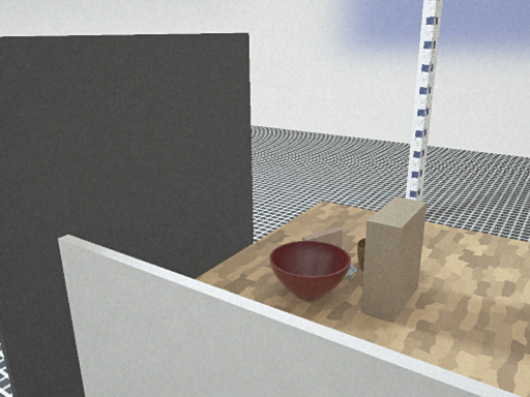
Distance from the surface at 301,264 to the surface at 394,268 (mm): 254 millimetres
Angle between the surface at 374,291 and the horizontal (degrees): 90 deg
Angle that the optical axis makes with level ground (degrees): 19 deg
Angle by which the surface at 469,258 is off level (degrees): 0 deg
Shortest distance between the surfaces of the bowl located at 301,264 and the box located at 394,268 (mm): 40 millimetres
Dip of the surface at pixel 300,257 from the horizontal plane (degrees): 61 deg
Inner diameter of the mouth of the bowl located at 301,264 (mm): 165 millimetres
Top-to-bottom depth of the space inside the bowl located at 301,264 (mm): 84 millimetres
